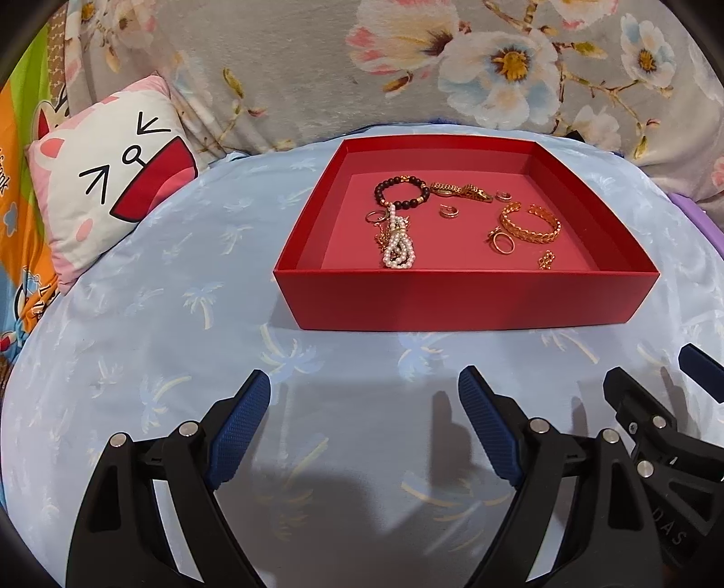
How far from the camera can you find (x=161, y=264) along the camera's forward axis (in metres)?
0.256

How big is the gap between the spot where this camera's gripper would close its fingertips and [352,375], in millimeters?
18

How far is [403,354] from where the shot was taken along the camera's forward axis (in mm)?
150

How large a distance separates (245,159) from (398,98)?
28.9cm

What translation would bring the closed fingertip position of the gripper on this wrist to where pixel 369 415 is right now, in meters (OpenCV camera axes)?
(0.004, 0.025, -0.003)

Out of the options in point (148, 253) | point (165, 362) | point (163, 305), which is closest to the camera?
point (165, 362)

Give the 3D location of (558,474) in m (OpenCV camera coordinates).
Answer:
(0.050, 0.046, 0.046)

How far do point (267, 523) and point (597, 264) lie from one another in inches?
11.38

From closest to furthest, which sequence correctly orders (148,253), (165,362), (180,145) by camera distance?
1. (165,362)
2. (148,253)
3. (180,145)

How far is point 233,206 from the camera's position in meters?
0.326

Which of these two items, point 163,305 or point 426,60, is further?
point 426,60

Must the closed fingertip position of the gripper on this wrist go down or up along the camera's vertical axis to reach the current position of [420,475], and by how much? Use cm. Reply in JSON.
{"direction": "down", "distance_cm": 4.6}

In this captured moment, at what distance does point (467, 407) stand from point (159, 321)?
0.767 ft

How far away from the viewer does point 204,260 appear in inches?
9.70

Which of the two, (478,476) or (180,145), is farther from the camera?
(180,145)

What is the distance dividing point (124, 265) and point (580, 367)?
485mm

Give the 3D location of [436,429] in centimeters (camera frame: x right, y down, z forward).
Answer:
(3.5, 6.4, 11.8)

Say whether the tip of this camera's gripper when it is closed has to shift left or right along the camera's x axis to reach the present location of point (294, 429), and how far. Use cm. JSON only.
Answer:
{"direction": "left", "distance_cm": 3.4}

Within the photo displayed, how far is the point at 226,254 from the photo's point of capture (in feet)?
0.810

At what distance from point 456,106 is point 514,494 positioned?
516 millimetres

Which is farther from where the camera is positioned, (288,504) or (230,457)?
(288,504)

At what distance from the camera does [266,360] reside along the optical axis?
0.157 metres

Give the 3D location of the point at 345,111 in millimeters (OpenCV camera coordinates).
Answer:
(-29, -324, 416)

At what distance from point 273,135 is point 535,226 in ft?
1.551

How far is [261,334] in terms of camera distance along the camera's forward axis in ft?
0.563

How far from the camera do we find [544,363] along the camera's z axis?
13.1 cm

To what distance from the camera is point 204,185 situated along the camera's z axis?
38.3cm
